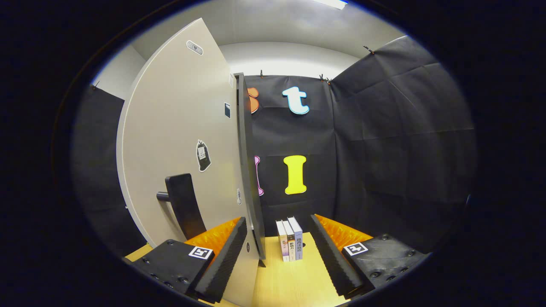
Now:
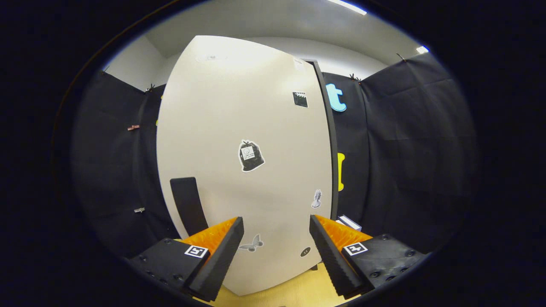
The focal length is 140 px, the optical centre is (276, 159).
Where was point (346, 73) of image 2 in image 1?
[315, 74]
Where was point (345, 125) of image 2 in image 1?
[306, 127]
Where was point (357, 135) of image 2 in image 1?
[322, 137]
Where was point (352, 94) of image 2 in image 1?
[319, 95]
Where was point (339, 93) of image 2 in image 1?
[303, 95]
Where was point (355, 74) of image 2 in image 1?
[325, 74]
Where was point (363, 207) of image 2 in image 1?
[333, 210]
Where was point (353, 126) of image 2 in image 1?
[316, 127]
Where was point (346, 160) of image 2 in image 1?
[307, 162]
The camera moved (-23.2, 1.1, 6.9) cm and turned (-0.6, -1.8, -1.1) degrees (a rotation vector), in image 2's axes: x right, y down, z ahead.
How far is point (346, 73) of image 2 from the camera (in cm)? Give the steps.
Same point in image 1: (315, 74)
Lens distortion: too large to triangulate
Depth ≈ 89.0 cm
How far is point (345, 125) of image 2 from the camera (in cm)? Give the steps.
Same point in image 1: (306, 127)
Lens distortion: too large to triangulate
Depth ≈ 88.7 cm
